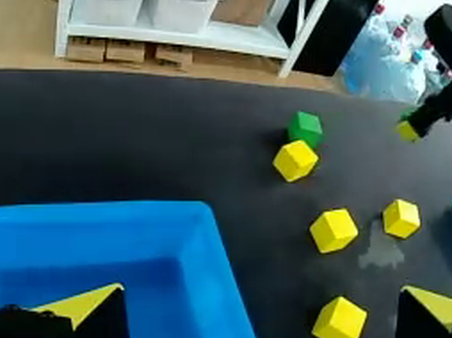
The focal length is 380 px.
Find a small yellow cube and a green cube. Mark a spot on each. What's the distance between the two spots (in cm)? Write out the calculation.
Small yellow cube: pixel (333, 232), depth: about 34.1 cm
Green cube: pixel (305, 128), depth: about 43.0 cm
Difference across the image: about 10.3 cm
Depth difference = 43.0 - 34.1 = 8.9 cm
Total distance = sqrt(difference across the image^2 + depth difference^2) = sqrt(10.3^2 + 8.9^2) = 13.6 cm
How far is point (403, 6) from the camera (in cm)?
245.9
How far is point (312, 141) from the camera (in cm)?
44.3
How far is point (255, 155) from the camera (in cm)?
40.7
